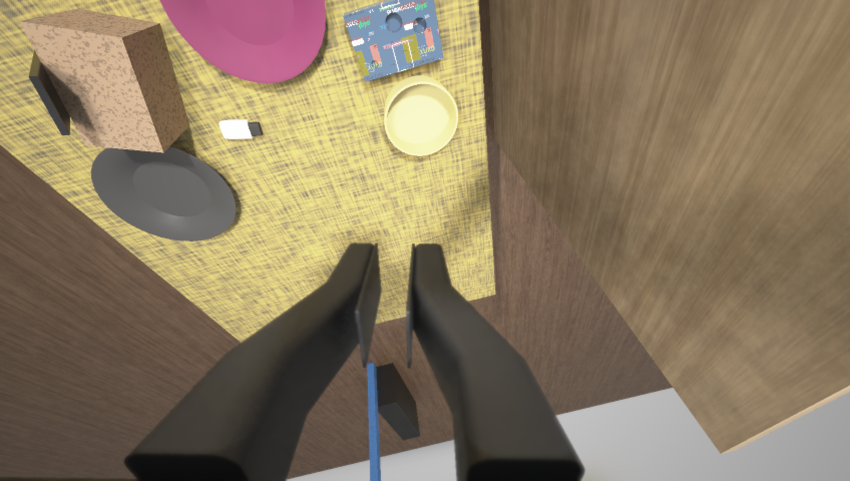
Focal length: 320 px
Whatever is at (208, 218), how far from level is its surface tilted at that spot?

26 degrees

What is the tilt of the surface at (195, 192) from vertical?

90 degrees

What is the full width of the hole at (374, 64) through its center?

0.008 metres

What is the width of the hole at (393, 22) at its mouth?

0.017 metres

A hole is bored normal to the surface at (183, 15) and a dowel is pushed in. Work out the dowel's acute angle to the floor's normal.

31 degrees

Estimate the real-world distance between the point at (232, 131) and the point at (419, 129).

0.226 metres

